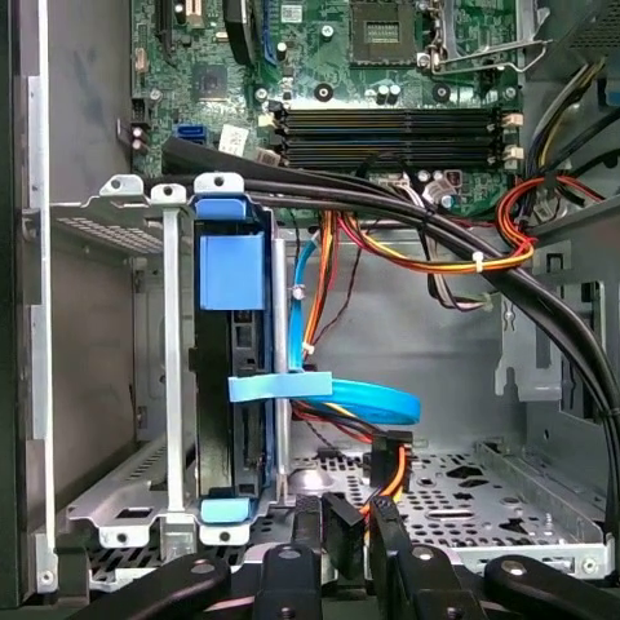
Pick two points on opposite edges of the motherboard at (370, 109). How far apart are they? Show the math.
Real size ≈ 24.0 cm
Opposite edges: (132, 109), (518, 109)
Size in pixels = 518 − 132 = 386 px
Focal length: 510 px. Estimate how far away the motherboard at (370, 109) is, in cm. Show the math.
Depth = focal length × real size / size in pixels = 510 × 24.0 / 386 = 31.7 cm
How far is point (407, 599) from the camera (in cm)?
9.4
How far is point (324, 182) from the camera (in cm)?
25.6
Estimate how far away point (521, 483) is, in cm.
25.5
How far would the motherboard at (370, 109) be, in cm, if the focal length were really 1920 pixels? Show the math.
Depth = focal length × real size / size in pixels = 1920 × 24.0 / 386 = 119.4 cm
